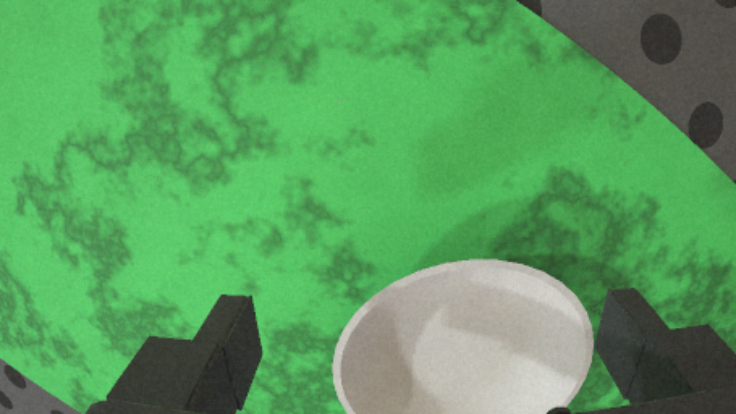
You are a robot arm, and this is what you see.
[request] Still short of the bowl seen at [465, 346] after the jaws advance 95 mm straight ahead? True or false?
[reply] False
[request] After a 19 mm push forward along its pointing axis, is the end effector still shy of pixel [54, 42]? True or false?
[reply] True
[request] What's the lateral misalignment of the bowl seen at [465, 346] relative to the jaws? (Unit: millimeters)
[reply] right: 18
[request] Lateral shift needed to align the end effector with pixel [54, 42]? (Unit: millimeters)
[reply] left: 146
